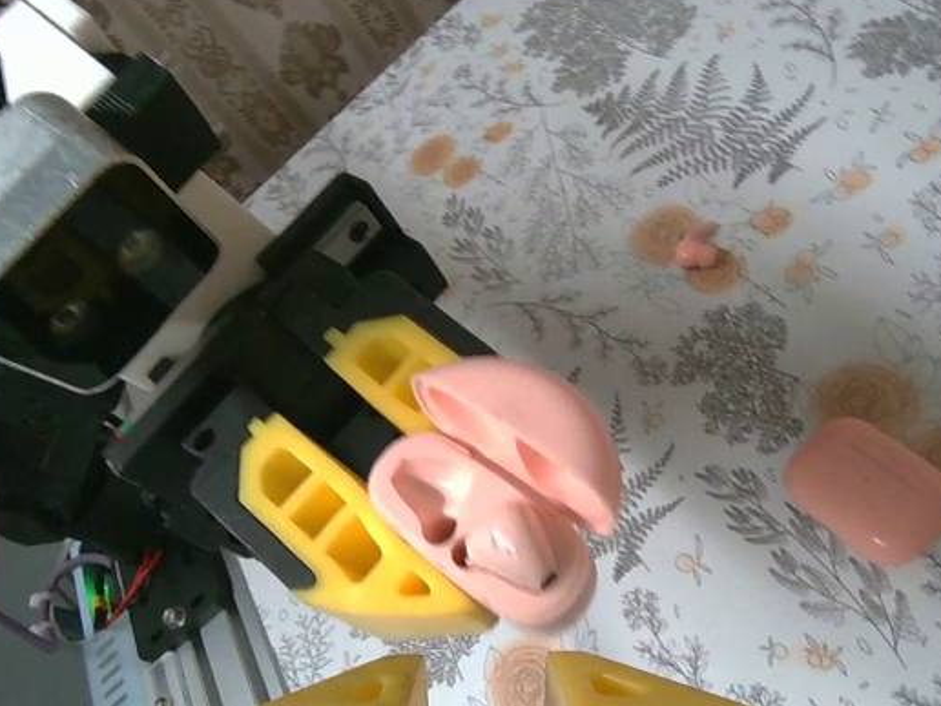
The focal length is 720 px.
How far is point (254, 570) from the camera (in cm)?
43.4
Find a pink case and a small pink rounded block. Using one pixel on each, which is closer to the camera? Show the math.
Pink case: pixel (491, 497), depth: about 12.9 cm
Small pink rounded block: pixel (887, 504), depth: about 27.0 cm
Compare the depths: 12.9 < 27.0
Closer to the camera: pink case
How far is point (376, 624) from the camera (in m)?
0.146
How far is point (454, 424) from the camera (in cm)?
13.7
